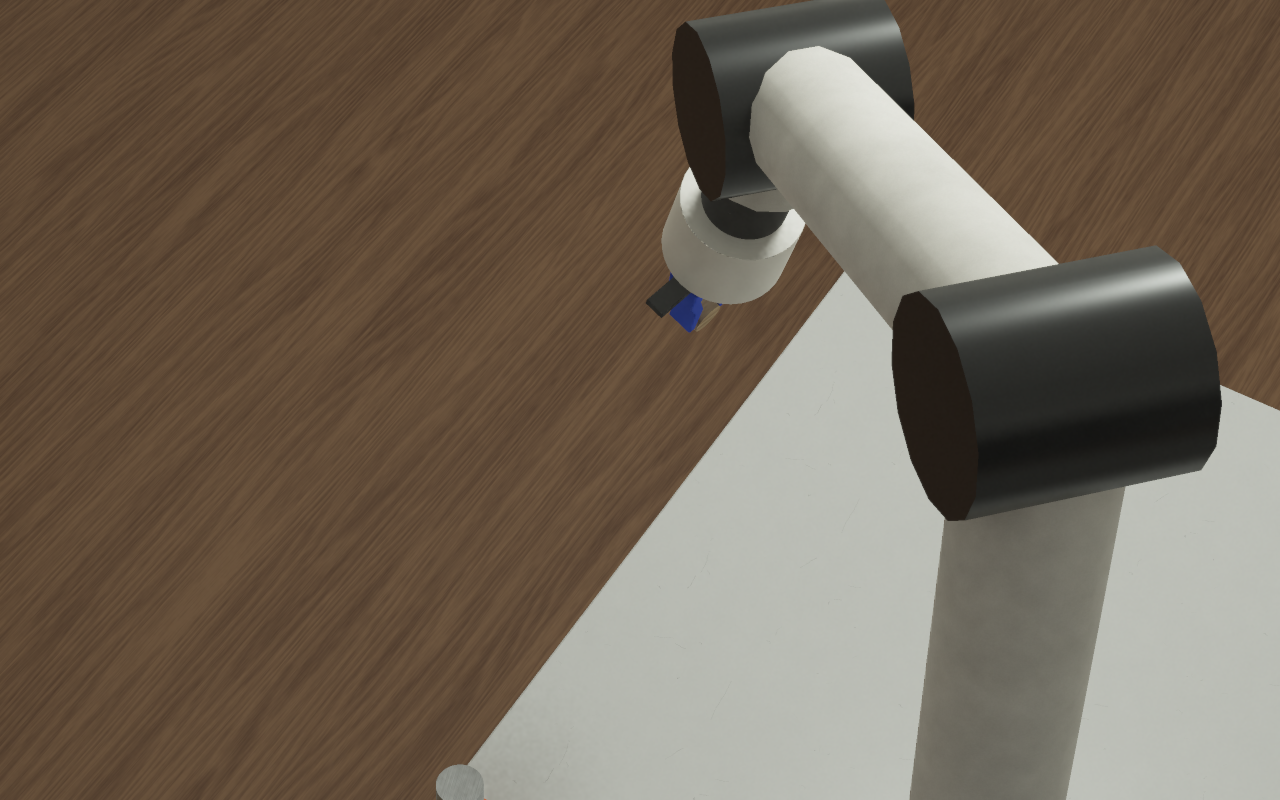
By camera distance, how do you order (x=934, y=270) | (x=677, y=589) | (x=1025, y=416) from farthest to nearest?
(x=677, y=589) > (x=934, y=270) > (x=1025, y=416)

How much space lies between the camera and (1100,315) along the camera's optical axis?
3.881 ft

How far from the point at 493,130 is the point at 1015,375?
2.387m

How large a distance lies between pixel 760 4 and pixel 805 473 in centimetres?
156.7

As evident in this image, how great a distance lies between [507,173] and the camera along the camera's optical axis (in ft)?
11.325

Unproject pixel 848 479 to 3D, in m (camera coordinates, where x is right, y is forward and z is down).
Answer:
(0.174, 2.240, 0.066)

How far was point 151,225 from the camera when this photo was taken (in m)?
3.367

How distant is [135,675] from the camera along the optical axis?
114.83 inches

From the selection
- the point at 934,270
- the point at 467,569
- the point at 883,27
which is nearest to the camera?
the point at 934,270

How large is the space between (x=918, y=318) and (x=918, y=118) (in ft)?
7.790

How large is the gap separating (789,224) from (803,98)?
0.760ft

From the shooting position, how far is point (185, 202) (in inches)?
133.70

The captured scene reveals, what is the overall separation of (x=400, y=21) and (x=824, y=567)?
5.469 feet

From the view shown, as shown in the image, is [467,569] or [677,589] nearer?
[677,589]

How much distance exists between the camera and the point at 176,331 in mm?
3251

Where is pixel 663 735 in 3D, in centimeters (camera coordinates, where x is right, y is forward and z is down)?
(1.8, 206.5, 25.8)

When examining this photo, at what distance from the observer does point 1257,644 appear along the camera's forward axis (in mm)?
2143

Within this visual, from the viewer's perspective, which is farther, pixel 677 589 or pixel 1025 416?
pixel 677 589

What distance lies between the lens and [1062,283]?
119.6cm

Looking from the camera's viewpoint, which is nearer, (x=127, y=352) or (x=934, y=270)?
(x=934, y=270)

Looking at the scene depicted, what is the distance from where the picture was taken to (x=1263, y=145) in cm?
353.8

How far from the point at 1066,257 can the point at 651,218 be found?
52.7 centimetres

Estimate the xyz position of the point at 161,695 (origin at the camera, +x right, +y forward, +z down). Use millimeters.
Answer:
(-517, 2901, 319)
